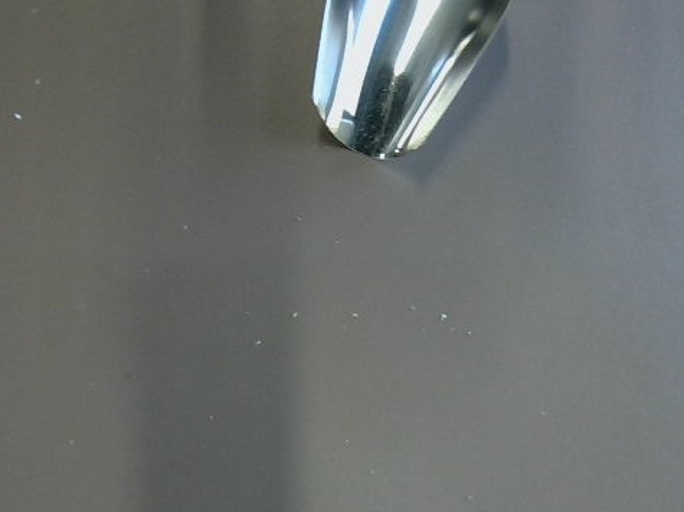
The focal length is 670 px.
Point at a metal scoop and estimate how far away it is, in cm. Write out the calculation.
Location: (408, 30)
Edges: (319, 44), (472, 66)
Span in pixels = √((472 - 319)² + (66 - 44)²) = 155 px
Actual span ≈ 8.4 cm
Depth = focal length × actual span / span in pixels = 670 × 8.4 / 155 = 36.3 cm
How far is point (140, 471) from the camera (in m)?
0.390
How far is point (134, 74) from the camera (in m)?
0.391
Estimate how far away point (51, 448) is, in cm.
39.0
